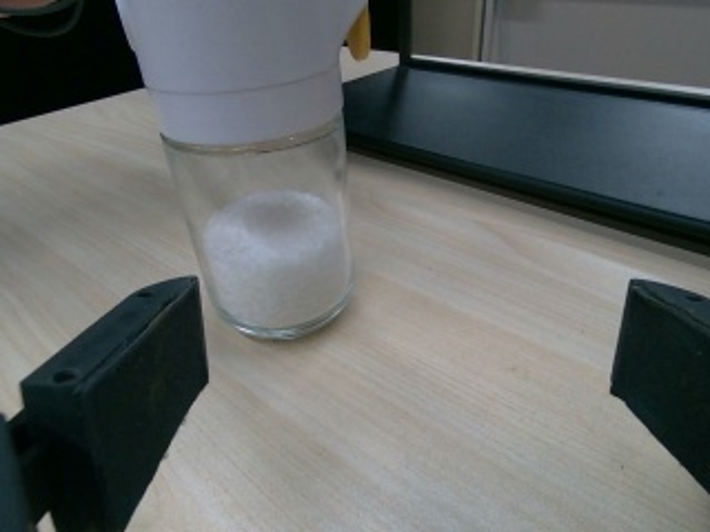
**What's the camera depth reading for point (311,151)? A rough figure will do. Say it as you would aloud.**
Fifteen centimetres.

**What's the camera depth reading for point (442,351)? A rough figure will do. Say it as you would aloud.**
Eighteen centimetres.

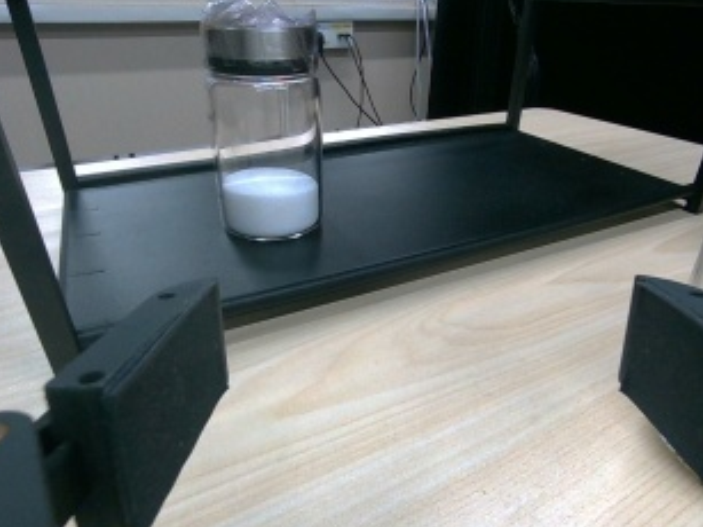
**What's the camera depth reading for point (202,99)? A rough figure will do. Say it as you would aloud.**
One hundred fifty-seven centimetres.

**What's the camera depth reading for point (99,292)? A rough figure will do. Say it as you would aloud.**
Twenty-three centimetres.

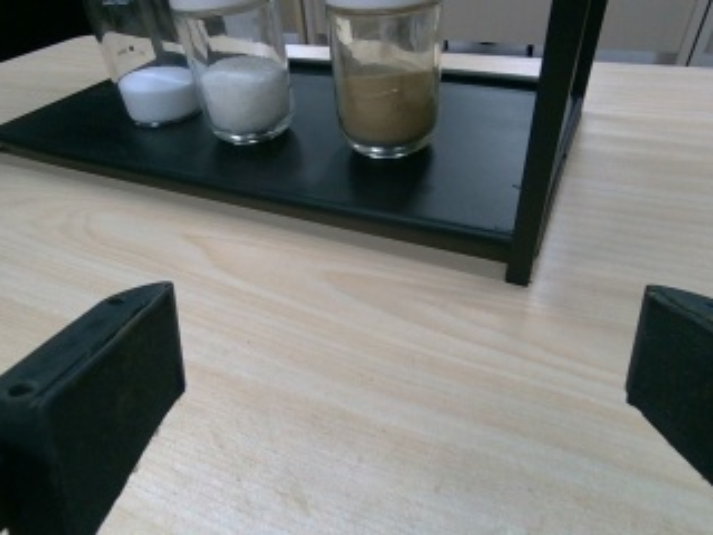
**What's the camera depth reading for point (702,244)? A rough figure will do. Say it as you would aloud.**
Twenty-two centimetres.

**What's the camera depth reading for point (83,210)? A rough figure will do. Say it as you would aloud.**
Twenty-eight centimetres.

